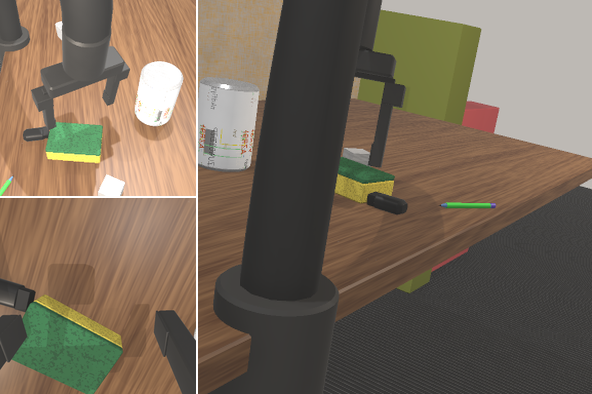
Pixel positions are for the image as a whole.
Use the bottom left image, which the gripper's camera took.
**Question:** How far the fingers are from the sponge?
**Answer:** 4.0 centimetres

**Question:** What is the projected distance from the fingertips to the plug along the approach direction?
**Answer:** 3.2 centimetres

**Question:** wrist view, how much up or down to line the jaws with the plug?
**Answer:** up: 1.3 centimetres

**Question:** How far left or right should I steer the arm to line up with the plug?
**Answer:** left: 8.0 centimetres

